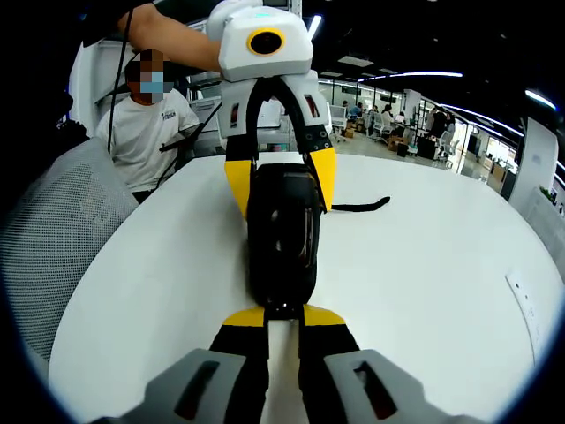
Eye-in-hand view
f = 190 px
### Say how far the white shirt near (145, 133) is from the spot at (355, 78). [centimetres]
about 631.7cm

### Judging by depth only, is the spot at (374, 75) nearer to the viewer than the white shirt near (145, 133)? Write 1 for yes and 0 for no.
0

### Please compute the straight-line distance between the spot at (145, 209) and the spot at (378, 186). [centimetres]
about 40.8cm

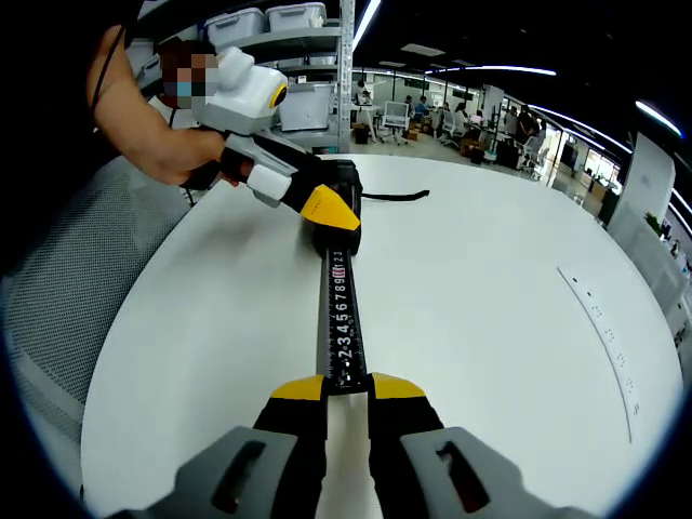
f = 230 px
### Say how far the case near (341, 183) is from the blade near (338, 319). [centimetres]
about 12.3cm

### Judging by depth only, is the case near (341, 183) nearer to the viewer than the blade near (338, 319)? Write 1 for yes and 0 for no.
0

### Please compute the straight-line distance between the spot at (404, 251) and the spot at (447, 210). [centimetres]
about 14.3cm

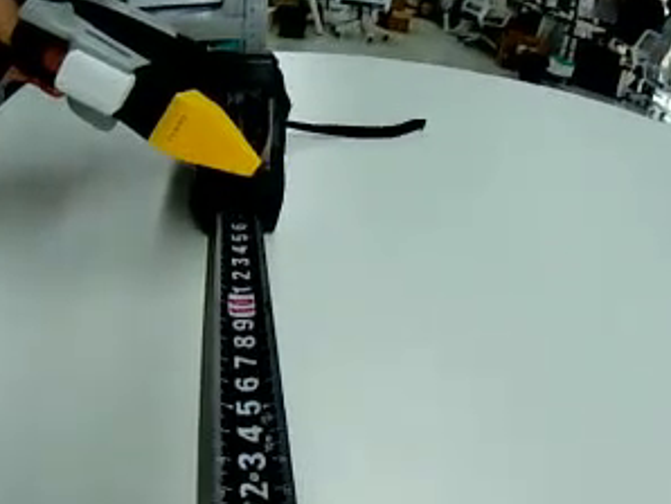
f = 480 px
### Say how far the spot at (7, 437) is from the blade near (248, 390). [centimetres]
about 9.2cm

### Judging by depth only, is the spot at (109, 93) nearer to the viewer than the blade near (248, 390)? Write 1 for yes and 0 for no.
0

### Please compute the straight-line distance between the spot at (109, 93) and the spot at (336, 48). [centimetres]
about 389.0cm

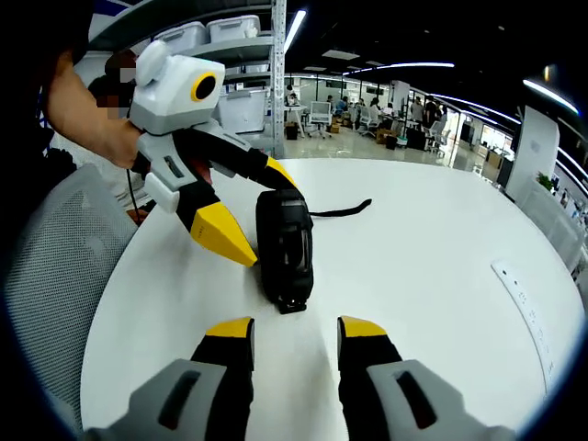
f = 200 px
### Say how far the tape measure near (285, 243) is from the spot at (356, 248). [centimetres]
about 12.2cm

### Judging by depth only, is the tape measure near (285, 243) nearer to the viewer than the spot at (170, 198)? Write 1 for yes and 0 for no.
0

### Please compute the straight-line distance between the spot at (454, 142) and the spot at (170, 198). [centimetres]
about 638.6cm

